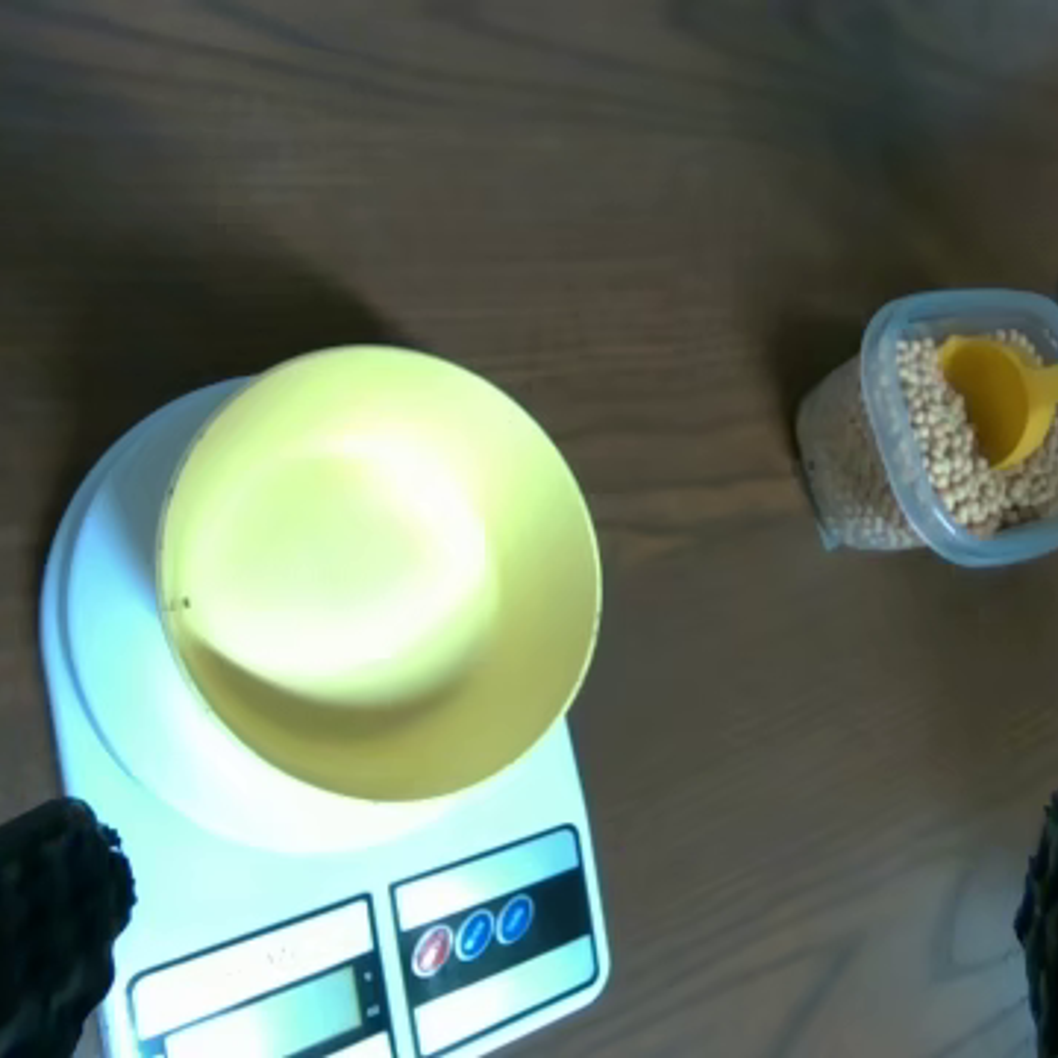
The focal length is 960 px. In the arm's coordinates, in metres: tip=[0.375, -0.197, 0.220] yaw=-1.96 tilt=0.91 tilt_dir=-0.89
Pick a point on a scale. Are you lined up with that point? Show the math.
Scale: at (354, 930)
Where the gripper would land if lowered vertically: (191, 845)
Error right in the picture ≈ 0.050 m
Error up in the picture ≈ -0.024 m
Picture right, in the arm's axes = (cos(yaw), sin(yaw)) = (cos(-1.96), sin(-1.96)) = (-0.379, -0.925)
Picture up, in the arm's axes = (-sin(yaw), cos(yaw)) = (0.925, -0.379)
Move = error right × picture right + error up × picture up = 0.050 × (-0.379, -0.925) + (-0.024) × (0.925, -0.379) = (-0.041, -0.037) m
New position = tip + move = (0.375, -0.197) + (-0.041, -0.037) = (0.334, -0.234) m
Distance to move = √((-0.041)² + (-0.037)²) = 0.055 m
Lined up (within 0.02 m)? 0.055 ≥ 0.02, so no
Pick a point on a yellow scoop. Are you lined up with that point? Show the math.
Yellow scoop: at (1012, 392)
Where the gripper would land if lowered vertically: (191, 845)
Error right in the picture ≈ 0.317 m
Error up in the picture ≈ 0.196 m
Picture right, in the arm's axes = (cos(yaw), sin(yaw)) = (cos(-1.96), sin(-1.96)) = (-0.379, -0.925)
Picture up, in the arm's axes = (-sin(yaw), cos(yaw)) = (0.925, -0.379)
Move = error right × picture right + error up × picture up = 0.317 × (-0.379, -0.925) + 0.196 × (0.925, -0.379) = (0.061, -0.368) m
New position = tip + move = (0.375, -0.197) + (0.061, -0.368) = (0.436, -0.565) m
Distance to move = √(0.061² + (-0.368)²) = 0.373 m
Lined up (within 0.02 m)? 0.373 ≥ 0.02, so no
